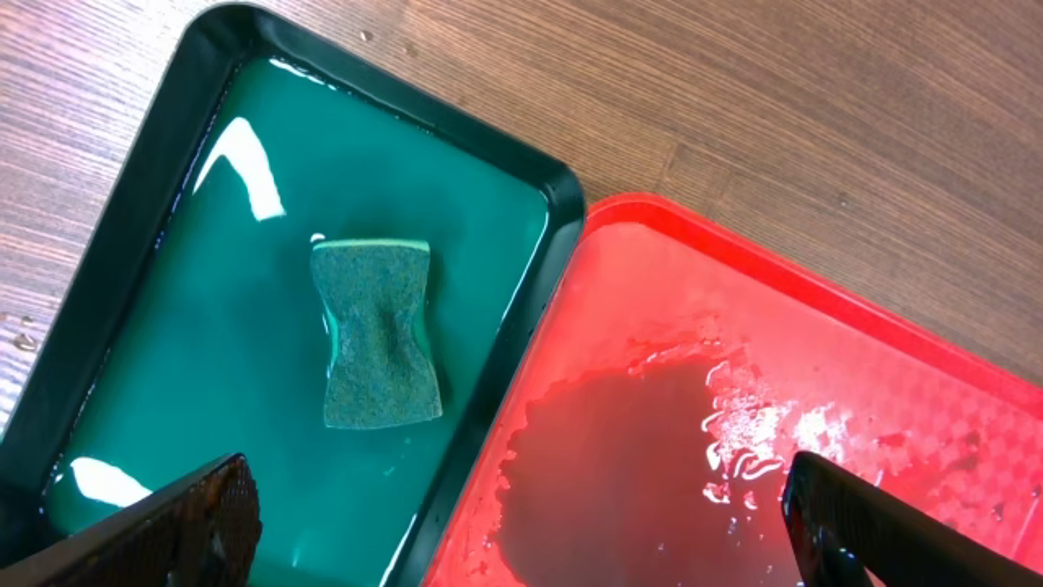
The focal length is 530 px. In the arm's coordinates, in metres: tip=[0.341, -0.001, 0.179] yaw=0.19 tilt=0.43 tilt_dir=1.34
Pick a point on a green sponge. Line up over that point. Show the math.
Green sponge: pixel (378, 331)
Going straight down, the gripper lands at: (455, 336)
Error right in the image ≈ -0.038 m
Error up in the image ≈ 0.005 m
Image right, in the arm's axes = (cos(yaw), sin(yaw)) = (cos(0.19), sin(0.19)) = (0.982, 0.189)
Image up, in the arm's axes = (-sin(yaw), cos(yaw)) = (-0.189, 0.982)
Move = error right × image right + error up × image up = -0.038 × (0.982, 0.189) + 0.005 × (-0.189, 0.982) = (-0.038, -0.002) m
New position = tip + move = (0.341, -0.001) + (-0.038, -0.002) = (0.303, -0.003) m
Distance to move = √((-0.038)² + (-0.002)²) = 0.038 m
Lined up before the move (within 0.02 m)? 0.038 ≥ 0.02, so no
